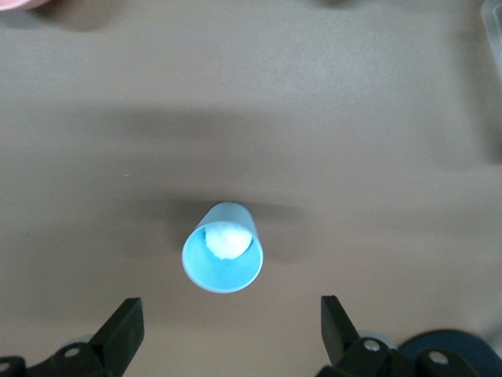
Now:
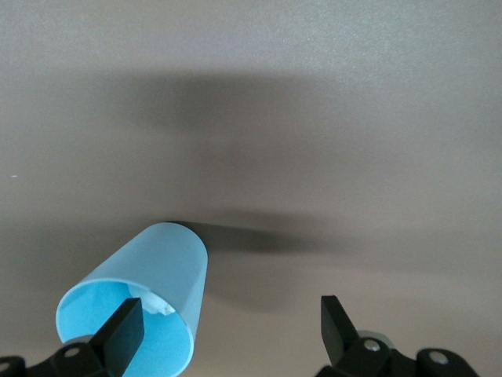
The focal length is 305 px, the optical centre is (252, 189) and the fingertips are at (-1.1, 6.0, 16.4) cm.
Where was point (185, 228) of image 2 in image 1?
[238, 205]
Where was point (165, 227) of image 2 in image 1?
[226, 203]
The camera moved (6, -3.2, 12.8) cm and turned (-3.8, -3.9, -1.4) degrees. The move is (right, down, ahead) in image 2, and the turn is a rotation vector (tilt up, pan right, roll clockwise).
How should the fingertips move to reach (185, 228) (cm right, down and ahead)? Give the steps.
In image 1: (238, 205)
Lens distortion: small
Without the rotation = (238, 205) rotated by (3.8, 3.9, 1.4) degrees = (259, 185)
Parallax in x = 259 − 185 = 74 px
Pixels from centre = 259 − 252 = 7 px
Depth = (focal length × move right − pixels from centre × move ahead) ÷ parallax = (305 × 6 − 7 × 12.8) ÷ 74 = (1830 − 89.6) ÷ 74 = 1740.4 ÷ 74 = 23.5 cm
Right of the camera = (x − centre x) × depth ÷ focal length = (185 − 252) × 23.5 ÷ 305 = -5.2 cm
Down from the camera = (y − centre y) × depth ÷ focal length = (228 − 189) × 23.5 ÷ 305 = 3.0 cm
Offset = (right, down, depth) − fingertips = (-5.2, 3.0, 23.5) − (-1.1, 6.0, 16.4) = (-4.1, -3.0, 7.1) cm
If I closed now, would that point be between the fingertips? no
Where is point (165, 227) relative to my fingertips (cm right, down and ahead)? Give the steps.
In image 1: (226, 203)
Lens distortion: small
Without the rotation = (226, 203) rotated by (3.8, 3.9, 1.4) degrees = (247, 182)
Parallax in x = 247 − 165 = 82 px
Pixels from centre = 247 − 252 = -5 px
Depth = (focal length × move right − pixels from centre × move ahead) ÷ parallax = (305 × 6 − (-5) × 12.8) ÷ 82 = (1830 − (-64)) ÷ 82 = 1894 ÷ 82 = 23.1 cm
Right of the camera = (x − centre x) × depth ÷ focal length = (165 − 252) × 23.1 ÷ 305 = -6.6 cm
Down from the camera = (y − centre y) × depth ÷ focal length = (227 − 189) × 23.1 ÷ 305 = 2.9 cm
Offset = (right, down, depth) − fingertips = (-6.6, 2.9, 23.1) − (-1.1, 6.0, 16.4) = (-5.5, -3.1, 6.7) cm
If I closed now, would that point be between the fingertips? no
